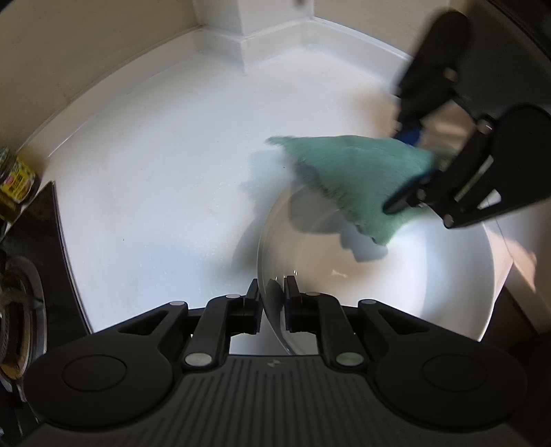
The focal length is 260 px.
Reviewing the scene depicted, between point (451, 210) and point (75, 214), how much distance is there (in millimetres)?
370

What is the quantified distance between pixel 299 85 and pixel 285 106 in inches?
1.97

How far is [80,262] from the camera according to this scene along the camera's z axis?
215mm

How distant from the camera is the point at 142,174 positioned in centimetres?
25.7

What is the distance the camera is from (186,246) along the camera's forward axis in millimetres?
217

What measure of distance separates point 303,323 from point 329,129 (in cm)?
22.6

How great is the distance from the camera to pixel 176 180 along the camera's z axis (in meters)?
0.249

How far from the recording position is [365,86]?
30.2 cm

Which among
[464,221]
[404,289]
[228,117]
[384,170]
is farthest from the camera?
[228,117]

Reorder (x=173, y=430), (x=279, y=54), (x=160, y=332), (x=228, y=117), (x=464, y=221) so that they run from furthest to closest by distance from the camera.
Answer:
(x=279, y=54) → (x=228, y=117) → (x=464, y=221) → (x=160, y=332) → (x=173, y=430)

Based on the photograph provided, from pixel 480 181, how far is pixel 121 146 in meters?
0.370

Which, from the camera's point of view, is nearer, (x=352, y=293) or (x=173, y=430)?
(x=173, y=430)

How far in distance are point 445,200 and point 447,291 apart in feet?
0.266

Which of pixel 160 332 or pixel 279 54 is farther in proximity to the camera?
pixel 279 54

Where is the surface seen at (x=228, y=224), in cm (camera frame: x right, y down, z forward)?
(-4.2, -0.1, 22.4)

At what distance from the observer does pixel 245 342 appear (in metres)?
0.179

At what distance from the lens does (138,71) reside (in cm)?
32.6

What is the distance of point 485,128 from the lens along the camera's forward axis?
105 millimetres

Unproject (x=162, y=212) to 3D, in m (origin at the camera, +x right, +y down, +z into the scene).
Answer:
(-0.111, -0.013, 0.234)

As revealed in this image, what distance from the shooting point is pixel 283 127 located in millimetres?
272

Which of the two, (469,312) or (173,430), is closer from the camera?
(173,430)

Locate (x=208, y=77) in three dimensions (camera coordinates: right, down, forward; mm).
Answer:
(-100, -220, 329)

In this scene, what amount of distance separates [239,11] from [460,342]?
443mm
